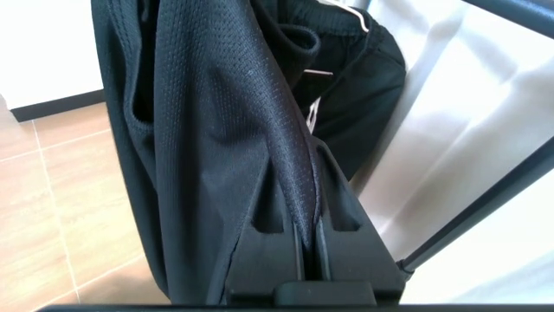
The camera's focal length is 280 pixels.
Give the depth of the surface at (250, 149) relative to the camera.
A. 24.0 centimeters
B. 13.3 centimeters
B. 13.3 centimeters
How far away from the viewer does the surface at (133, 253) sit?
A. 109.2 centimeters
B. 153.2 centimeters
A. 109.2 centimeters
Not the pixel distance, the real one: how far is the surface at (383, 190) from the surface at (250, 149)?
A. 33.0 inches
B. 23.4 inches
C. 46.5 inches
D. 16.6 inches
B. 23.4 inches
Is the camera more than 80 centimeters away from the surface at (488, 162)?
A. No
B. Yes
A. No
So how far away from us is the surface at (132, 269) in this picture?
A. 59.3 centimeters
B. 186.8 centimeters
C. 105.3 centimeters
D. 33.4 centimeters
C. 105.3 centimeters
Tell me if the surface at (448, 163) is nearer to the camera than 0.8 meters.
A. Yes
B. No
A. Yes
